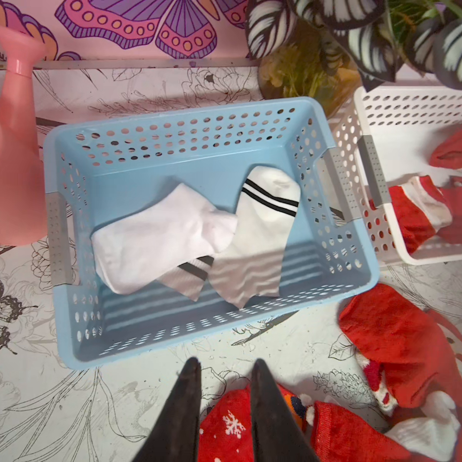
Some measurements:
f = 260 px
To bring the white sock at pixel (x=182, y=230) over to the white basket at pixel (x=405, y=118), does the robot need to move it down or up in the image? up
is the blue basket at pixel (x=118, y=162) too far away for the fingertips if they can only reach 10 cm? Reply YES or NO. YES
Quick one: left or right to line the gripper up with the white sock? left
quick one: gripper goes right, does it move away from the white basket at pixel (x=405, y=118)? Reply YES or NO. NO
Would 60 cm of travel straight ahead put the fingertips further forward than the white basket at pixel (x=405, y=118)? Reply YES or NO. YES
